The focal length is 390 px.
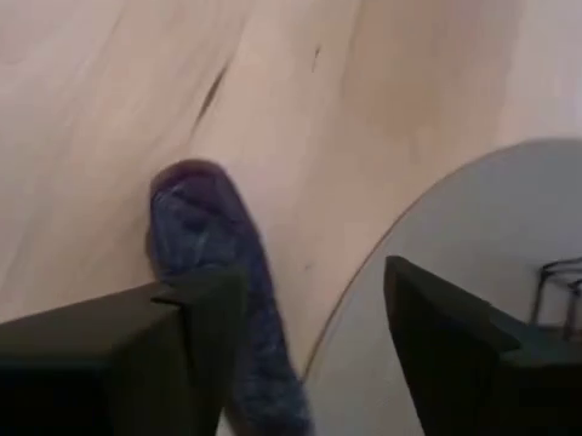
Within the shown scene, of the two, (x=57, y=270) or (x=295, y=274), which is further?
(x=295, y=274)

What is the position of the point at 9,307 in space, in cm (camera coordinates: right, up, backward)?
(-9.6, -3.0, -12.7)

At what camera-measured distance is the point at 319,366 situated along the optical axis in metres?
0.17

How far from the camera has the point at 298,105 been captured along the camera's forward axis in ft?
0.57

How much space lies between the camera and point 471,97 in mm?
214

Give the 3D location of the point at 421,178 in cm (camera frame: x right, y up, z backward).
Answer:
(6.3, 1.9, -19.6)

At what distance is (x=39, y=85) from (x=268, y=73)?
0.09m

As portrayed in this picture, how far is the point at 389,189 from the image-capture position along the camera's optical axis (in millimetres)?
189

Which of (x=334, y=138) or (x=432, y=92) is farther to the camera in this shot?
(x=432, y=92)

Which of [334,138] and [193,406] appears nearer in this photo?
[193,406]

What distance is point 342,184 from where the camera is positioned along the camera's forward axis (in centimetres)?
17.9

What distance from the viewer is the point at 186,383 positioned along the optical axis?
6.2 centimetres

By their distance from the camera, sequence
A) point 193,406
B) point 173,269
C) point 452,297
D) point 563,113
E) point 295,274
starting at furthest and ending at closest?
point 563,113, point 295,274, point 173,269, point 452,297, point 193,406

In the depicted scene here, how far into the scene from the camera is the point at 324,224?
174 mm

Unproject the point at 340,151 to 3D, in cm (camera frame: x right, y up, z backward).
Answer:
(2.2, 3.0, -18.0)

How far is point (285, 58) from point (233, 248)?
0.09 meters

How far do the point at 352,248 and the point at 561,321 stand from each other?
0.14 metres

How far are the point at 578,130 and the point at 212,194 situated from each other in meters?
0.23

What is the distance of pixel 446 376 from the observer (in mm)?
78

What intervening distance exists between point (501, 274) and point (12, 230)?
8.72 inches

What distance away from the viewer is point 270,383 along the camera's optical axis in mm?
135

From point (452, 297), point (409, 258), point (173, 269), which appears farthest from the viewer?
point (409, 258)

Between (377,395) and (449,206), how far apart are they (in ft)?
0.32
